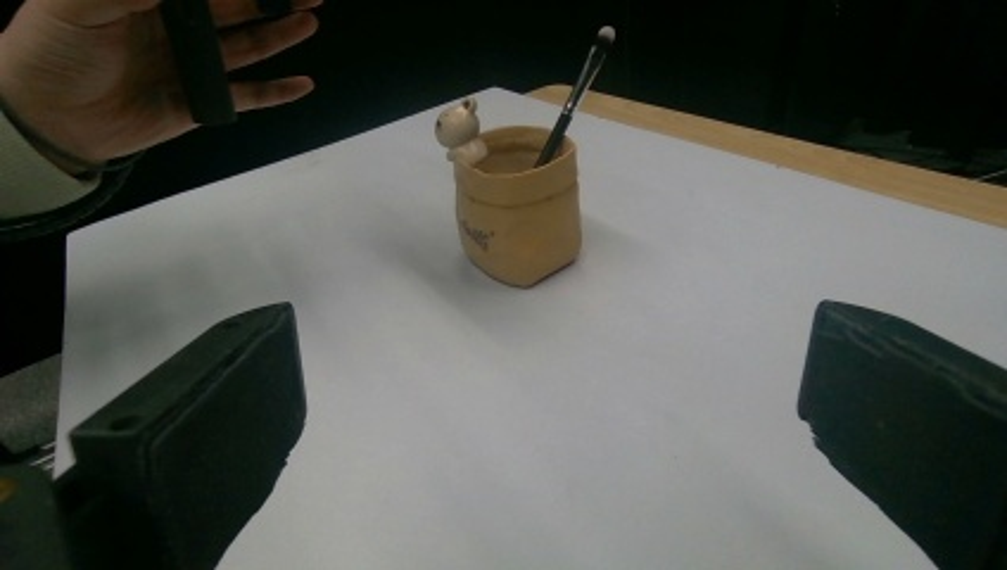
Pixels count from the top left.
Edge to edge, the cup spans 74 mm.
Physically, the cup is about 104 mm in length.
